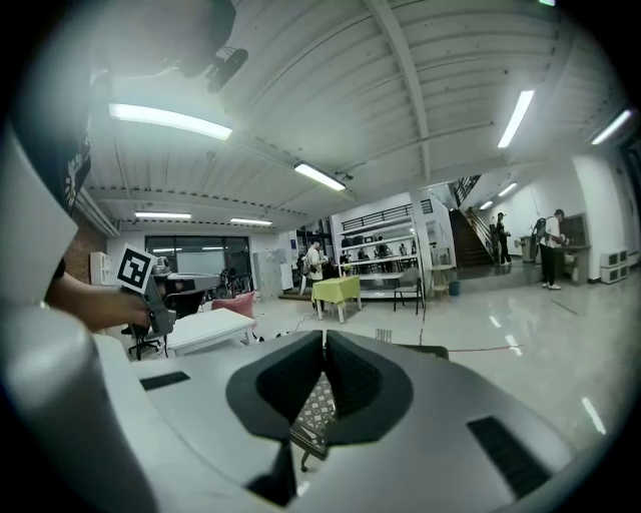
* **larger camera distance the spot at (x=435, y=275) or the spot at (x=282, y=133):** The spot at (x=435, y=275).
* **the spot at (x=252, y=178) farther than the spot at (x=238, y=168) by:** 0.39 m.
* **distance the spot at (x=252, y=178) to the spot at (x=271, y=327):** 2.90 m.
* **the spot at (x=271, y=327)-the spot at (x=249, y=297) closer to camera:** The spot at (x=249, y=297).
* **the spot at (x=206, y=179) observed depth:** 2.14 m.
* **range the spot at (x=282, y=133) to the spot at (x=249, y=297):** 2.31 m.
* **distance from the spot at (x=206, y=179) to the spot at (x=435, y=275):** 4.82 m.
